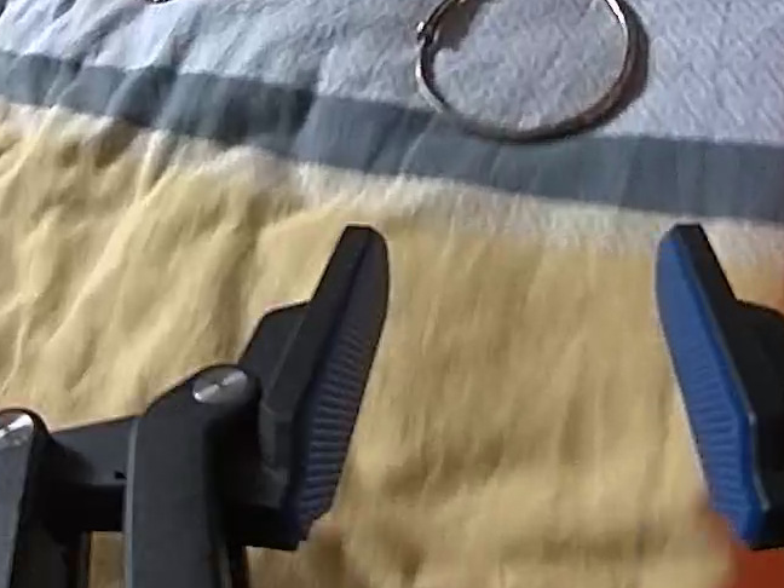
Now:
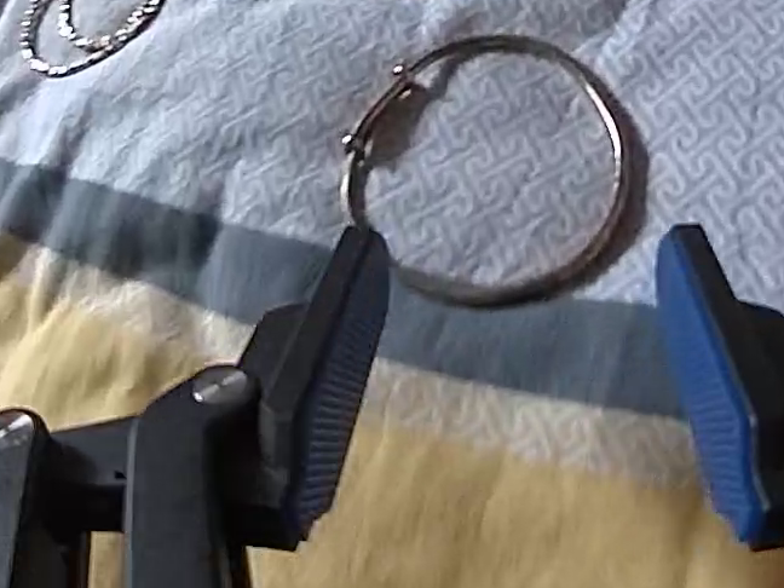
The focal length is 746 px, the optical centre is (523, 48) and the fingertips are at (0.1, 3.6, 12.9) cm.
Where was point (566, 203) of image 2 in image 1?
[588, 70]
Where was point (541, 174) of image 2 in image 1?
[568, 51]
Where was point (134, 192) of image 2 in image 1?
[242, 77]
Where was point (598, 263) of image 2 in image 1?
[612, 110]
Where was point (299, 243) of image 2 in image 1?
[382, 104]
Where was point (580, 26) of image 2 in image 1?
out of view
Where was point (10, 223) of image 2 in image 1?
[124, 112]
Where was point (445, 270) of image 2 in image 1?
[497, 119]
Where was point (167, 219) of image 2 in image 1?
[270, 95]
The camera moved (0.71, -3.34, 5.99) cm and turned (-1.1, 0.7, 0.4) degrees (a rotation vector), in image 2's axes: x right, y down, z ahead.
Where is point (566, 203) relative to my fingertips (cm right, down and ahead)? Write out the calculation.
Match in image 1: (588, 70)
Lens distortion: small
Without the rotation = (588, 70) rotated by (1.1, -0.7, -0.4) degrees = (579, 55)
Disparity in y = 55 - 203 = -148 px
Pixels from centre = 55 - 48 = 7 px
Depth = (focal length × move down - pixels from centre × move ahead) / disparity = (746 × (-3.34) - 7 × 5.99) / (-148) = (-2491.64 - 41.93) / (-148) = -2533.57 / (-148) = 17.1 cm
Right of the camera = (x - centre x) × depth / focal length = (566 - 523) × 17.1 / 746 = 1.0 cm
Down from the camera = (y - centre y) × depth / focal length = (203 - 48) × 17.1 / 746 = 3.6 cm
From the fingertips = (right, down, depth) - fingertips = (1.0, 3.6, 17.1) - (0.1, 3.6, 12.9) = (0.9, 0.0, 4.2) cm
Would closing now pinch that exact spot? no
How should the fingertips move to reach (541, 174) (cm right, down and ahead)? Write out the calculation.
Match in image 1: (568, 51)
Lens distortion: small
Without the rotation = (568, 51) rotated by (1.1, -0.7, -0.4) degrees = (559, 36)
Disparity in y = 36 - 174 = -138 px
Pixels from centre = 36 - 48 = -12 px
Depth = (focal length × move down - pixels from centre × move ahead) / disparity = (746 × (-3.34) - (-12) × 5.99) / (-138) = (-2491.64 - (-71.88)) / (-138) = -2419.76 / (-138) = 17.5 cm
Right of the camera = (x - centre x) × depth / focal length = (541 - 523) × 17.5 / 746 = 0.4 cm
Down from the camera = (y - centre y) × depth / focal length = (174 - 48) × 17.5 / 746 = 3.0 cm
From the fingertips = (right, down, depth) - fingertips = (0.4, 3.0, 17.5) - (0.1, 3.6, 12.9) = (0.3, -0.6, 4.6) cm
Would closing now pinch that exact spot? no
